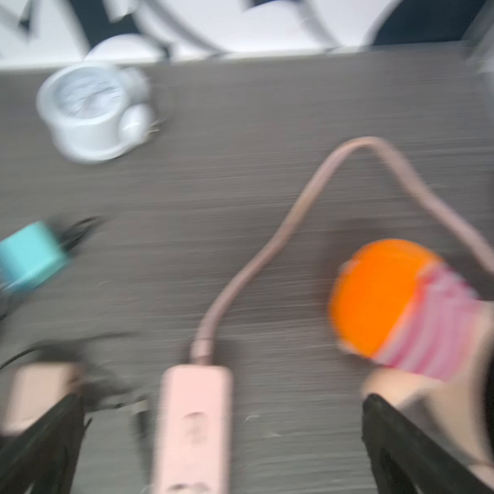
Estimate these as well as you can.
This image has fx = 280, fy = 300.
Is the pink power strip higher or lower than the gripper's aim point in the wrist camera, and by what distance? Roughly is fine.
92 mm down
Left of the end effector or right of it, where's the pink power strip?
left
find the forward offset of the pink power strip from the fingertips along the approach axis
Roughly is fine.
59 mm
